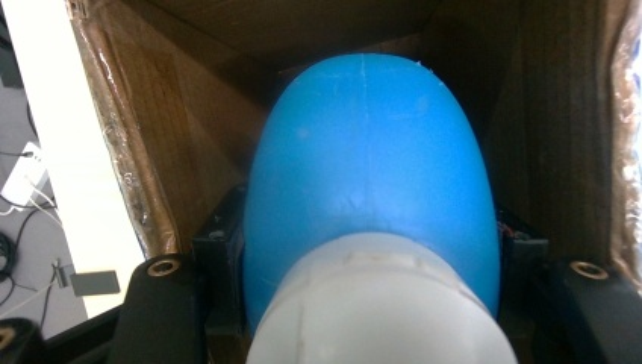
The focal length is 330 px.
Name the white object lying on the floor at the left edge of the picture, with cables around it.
A power strip

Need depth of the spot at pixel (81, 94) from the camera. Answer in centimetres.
26.4

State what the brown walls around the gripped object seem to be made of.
They seem to be made of cardboard, with shiny clear tape along the edges.

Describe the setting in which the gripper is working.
The gripper is over an open box, with a grey floor and cables visible off to the left.

